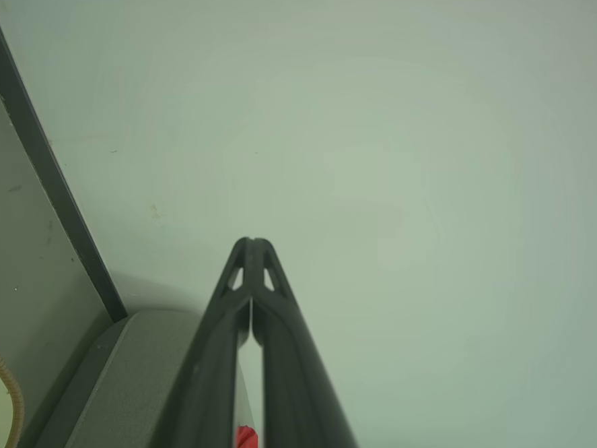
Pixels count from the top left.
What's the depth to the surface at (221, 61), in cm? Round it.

approximately 50 centimeters

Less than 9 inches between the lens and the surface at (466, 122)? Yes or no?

no

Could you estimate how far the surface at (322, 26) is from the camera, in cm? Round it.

approximately 48 centimeters

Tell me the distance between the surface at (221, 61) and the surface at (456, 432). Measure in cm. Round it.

approximately 124 centimeters

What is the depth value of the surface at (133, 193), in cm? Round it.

approximately 60 centimeters

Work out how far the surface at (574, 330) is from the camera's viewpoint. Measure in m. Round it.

approximately 0.80 meters

